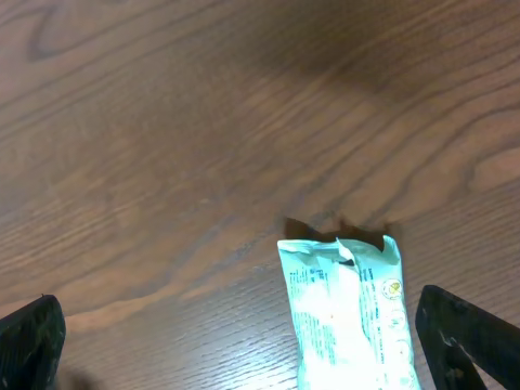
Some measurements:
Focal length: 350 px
Only counting the approach direction, the pale green packet at (349, 309) is forward of the fingertip plane by 3.8 inches.
To be in line with the pale green packet at (349, 309), the fingertips should slide 2.8 inches right.
